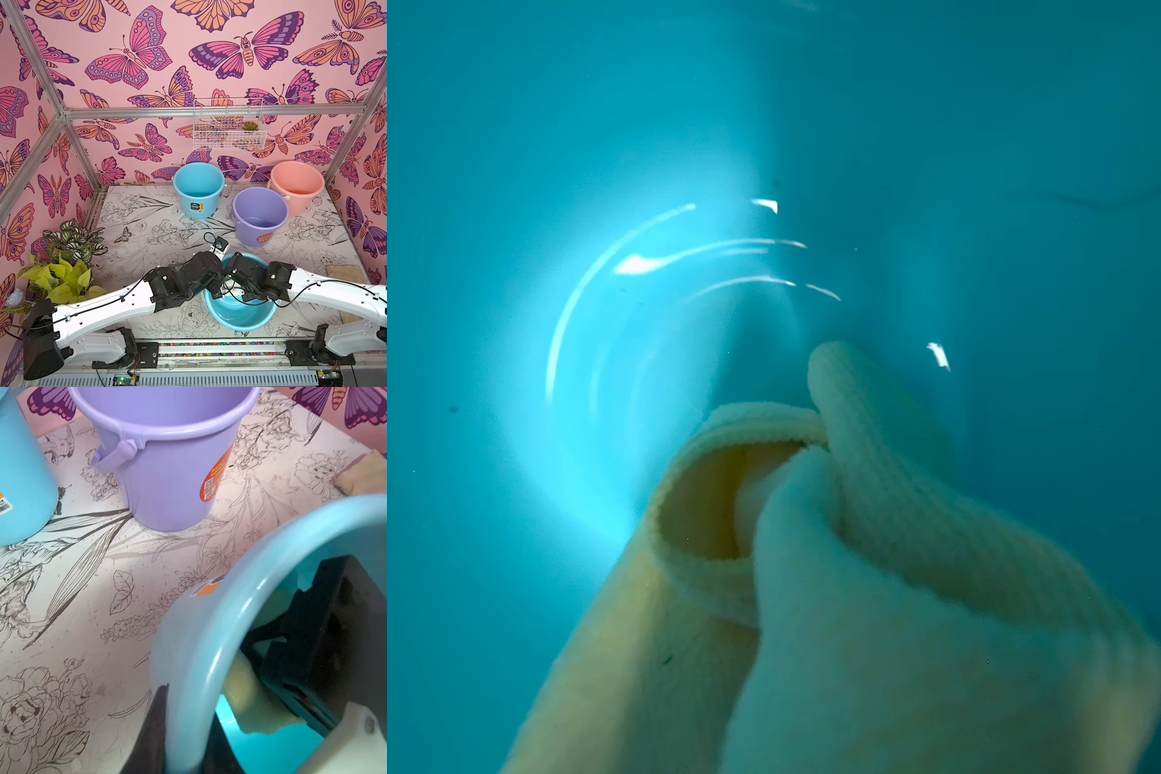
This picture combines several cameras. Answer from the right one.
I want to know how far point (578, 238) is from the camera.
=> 10.3 centimeters or so.
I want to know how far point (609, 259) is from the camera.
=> 10.8 centimeters or so.
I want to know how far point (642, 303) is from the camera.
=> 11.5 centimeters or so.
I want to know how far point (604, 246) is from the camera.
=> 10.6 centimeters or so.
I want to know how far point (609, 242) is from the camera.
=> 10.6 centimeters or so.
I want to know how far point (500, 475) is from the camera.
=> 11.9 centimeters or so.
